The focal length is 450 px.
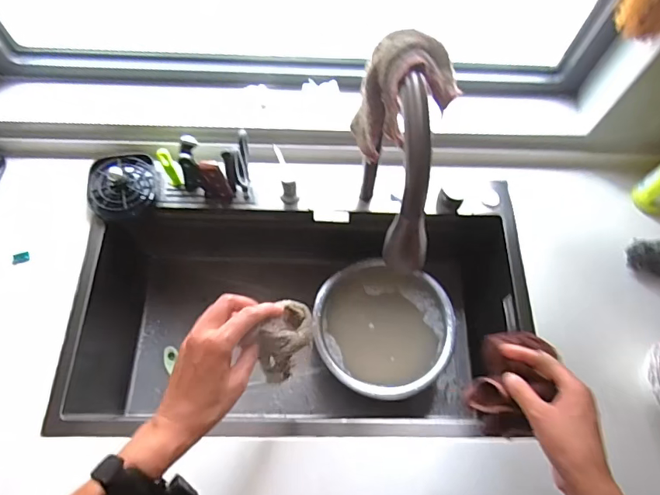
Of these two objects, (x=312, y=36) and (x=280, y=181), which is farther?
(x=312, y=36)

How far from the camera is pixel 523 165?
895mm

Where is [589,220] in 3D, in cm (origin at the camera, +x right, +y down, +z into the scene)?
(46.7, -4.8, 81.1)

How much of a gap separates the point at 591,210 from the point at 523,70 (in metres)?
0.285

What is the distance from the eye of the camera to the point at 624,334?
29.47 inches

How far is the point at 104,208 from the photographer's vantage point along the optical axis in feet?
2.593

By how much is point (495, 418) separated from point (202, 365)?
402mm

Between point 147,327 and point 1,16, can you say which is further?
point 147,327

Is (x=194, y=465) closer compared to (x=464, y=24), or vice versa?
(x=194, y=465)

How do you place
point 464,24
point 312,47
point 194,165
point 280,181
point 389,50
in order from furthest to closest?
point 312,47 > point 464,24 > point 280,181 > point 194,165 > point 389,50

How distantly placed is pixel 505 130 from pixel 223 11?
2.096ft

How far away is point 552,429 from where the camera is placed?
1.419 feet

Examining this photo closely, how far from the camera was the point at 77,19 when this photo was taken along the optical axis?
0.831 meters

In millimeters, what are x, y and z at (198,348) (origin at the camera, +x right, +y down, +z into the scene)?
(-124, 96, 428)

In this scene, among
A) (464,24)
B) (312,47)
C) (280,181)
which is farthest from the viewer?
(312,47)

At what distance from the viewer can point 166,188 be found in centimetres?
82.1

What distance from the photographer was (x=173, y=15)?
90.5cm

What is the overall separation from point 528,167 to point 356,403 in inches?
22.72

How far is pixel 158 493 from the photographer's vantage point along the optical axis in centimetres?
40.2

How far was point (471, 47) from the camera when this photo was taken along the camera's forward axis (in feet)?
2.854

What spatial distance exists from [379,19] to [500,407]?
0.810m

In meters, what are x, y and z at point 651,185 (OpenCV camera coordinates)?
(0.564, -0.110, 0.789)

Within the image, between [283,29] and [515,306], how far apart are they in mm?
762
